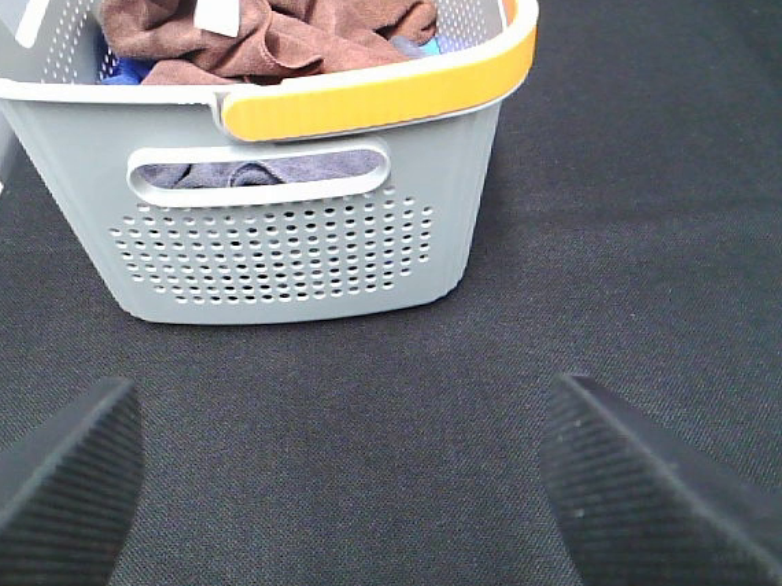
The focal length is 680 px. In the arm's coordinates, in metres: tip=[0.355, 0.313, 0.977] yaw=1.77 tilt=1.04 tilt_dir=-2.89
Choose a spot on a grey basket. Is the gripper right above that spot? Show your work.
Grey basket: pixel (303, 257)
Going straight down, the gripper lands: below the image
Gap right in the image ≈ -0.031 m
Gap up in the image ≈ 0.175 m
Image right, in the arm's axes = (cos(yaw), sin(yaw)) = (cos(1.77), sin(1.77)) = (-0.198, 0.980)
Image up, in the arm's axes = (-sin(yaw), cos(yaw)) = (-0.980, -0.198)
Move = gap right × image right + gap up × image up = -0.031 × (-0.198, 0.980) + 0.175 × (-0.980, -0.198) = (-0.165, -0.065) m
Goal = tip + move = (0.355, 0.313) + (-0.165, -0.065) = (0.190, 0.248) m
Distance to move = √((-0.165)² + (-0.065)²) = 0.177 m
Lined up (within 0.02 m)? 0.177 ≥ 0.02, so no
